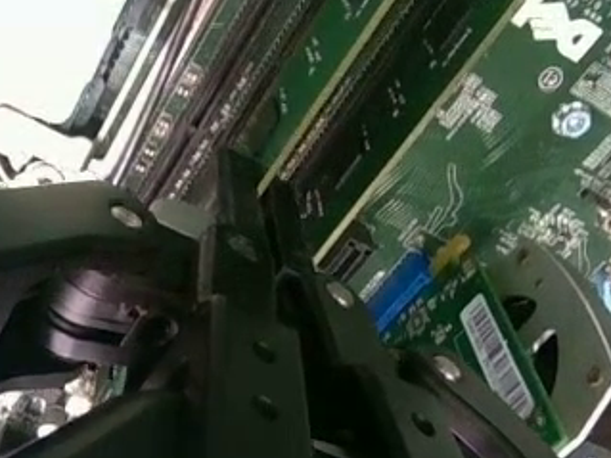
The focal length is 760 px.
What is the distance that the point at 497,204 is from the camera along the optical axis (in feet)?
0.63

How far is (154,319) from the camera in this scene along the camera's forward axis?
0.11 metres

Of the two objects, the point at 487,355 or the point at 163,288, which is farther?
the point at 487,355

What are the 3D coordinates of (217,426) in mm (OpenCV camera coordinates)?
(-9, 20, 76)

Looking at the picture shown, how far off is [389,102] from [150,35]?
0.05 m

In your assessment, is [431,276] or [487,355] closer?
[487,355]

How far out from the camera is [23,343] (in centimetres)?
10.1

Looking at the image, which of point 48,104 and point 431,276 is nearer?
point 48,104

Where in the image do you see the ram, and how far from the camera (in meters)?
[351,33], 0.150 meters

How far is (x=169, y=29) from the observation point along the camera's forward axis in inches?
6.25

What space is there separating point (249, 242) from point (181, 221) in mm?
14

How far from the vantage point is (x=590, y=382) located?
141 mm

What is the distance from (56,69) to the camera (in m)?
0.16

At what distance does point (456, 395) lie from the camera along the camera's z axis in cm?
11.8

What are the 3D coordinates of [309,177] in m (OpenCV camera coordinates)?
(0.000, -0.012, 0.176)

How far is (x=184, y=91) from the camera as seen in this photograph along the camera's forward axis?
169mm

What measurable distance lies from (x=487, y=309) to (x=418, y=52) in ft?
0.18

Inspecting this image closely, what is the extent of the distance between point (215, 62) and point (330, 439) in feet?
0.31
